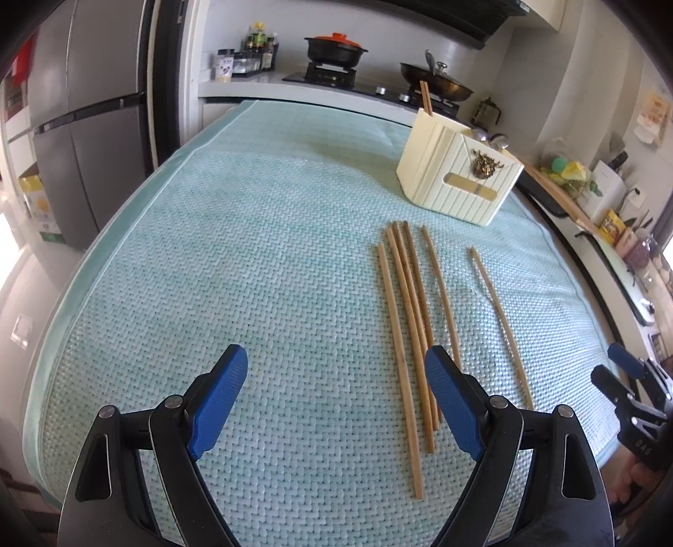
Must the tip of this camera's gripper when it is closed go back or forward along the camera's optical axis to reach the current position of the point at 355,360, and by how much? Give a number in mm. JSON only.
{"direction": "forward", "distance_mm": 52}

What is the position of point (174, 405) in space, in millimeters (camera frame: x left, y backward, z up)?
(52, -66, -41)

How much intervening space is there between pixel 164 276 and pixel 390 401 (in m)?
0.207

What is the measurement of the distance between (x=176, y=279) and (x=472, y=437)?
22.5cm

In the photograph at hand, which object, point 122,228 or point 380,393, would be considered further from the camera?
point 122,228

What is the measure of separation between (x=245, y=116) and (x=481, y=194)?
1.706 feet

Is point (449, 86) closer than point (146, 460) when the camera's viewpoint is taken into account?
No

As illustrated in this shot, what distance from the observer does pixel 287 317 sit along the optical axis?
19.4 cm

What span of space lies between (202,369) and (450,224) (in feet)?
1.161

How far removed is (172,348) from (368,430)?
0.478 feet

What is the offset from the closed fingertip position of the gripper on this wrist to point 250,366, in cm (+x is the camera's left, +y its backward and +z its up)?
(5.6, -3.1, -2.4)

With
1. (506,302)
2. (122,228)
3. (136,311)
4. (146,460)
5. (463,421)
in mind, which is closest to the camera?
(463,421)

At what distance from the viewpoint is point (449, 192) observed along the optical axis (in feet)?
1.082

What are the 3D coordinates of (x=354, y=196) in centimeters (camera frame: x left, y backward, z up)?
(-2.7, -33.4, 11.0)

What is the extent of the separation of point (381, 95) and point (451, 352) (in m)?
0.853

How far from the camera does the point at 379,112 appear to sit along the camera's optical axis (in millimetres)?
657

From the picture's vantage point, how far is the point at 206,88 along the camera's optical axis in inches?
22.14

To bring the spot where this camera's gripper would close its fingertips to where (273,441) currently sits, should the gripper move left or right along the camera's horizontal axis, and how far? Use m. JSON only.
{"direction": "left", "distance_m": 0.036}

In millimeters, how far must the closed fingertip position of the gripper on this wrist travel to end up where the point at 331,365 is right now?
53

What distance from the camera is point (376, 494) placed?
11.8cm

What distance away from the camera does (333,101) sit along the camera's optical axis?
2.074 ft

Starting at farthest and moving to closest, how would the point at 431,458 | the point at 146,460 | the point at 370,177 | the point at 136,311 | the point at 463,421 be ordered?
1. the point at 370,177
2. the point at 136,311
3. the point at 431,458
4. the point at 146,460
5. the point at 463,421

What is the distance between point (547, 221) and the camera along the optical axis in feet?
1.748

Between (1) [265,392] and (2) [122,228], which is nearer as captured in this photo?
(1) [265,392]

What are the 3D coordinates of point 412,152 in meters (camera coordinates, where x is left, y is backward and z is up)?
(-0.120, -0.352, 0.192)

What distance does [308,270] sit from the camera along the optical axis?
230 millimetres

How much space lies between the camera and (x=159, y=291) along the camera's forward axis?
0.590 feet
